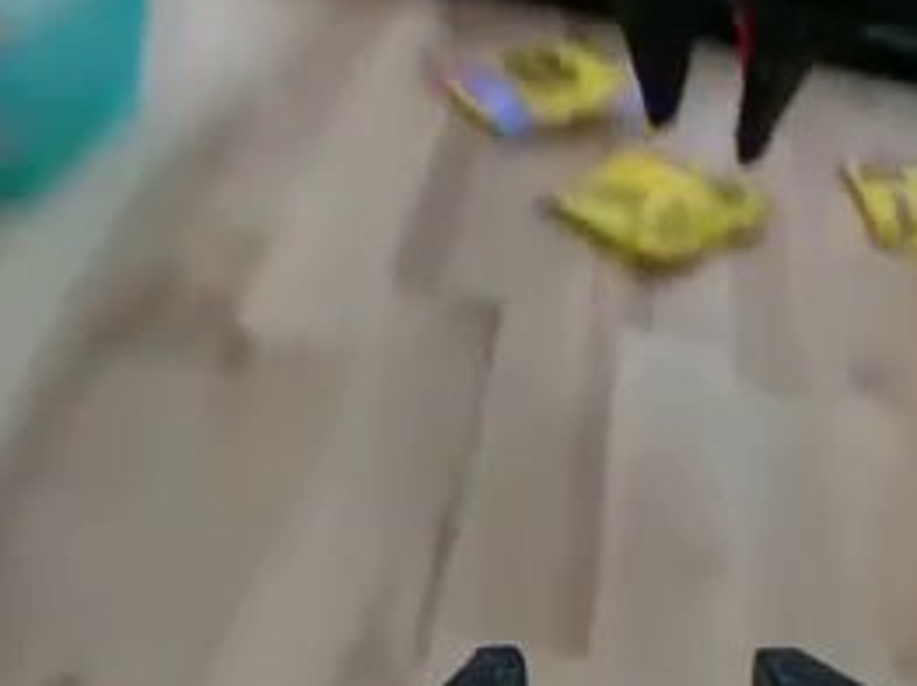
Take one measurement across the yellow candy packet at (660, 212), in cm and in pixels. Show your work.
Physical size ≈ 7.6 cm
Edges: (576, 185), (746, 240)
Size in pixels = sqrt((746 - 576)^2 + (240 - 185)^2) = 179 px
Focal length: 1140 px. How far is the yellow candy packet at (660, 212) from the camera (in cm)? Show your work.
Distance from the camera = focal length * physical size / size in pixels = 1140 * 7.6 / 179 = 48.4 cm
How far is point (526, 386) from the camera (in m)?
0.389
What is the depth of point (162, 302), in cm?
38.7
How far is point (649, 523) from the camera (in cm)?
35.1
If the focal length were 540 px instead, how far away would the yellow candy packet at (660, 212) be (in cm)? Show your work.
Distance from the camera = focal length * physical size / size in pixels = 540 * 7.6 / 179 = 22.9 cm
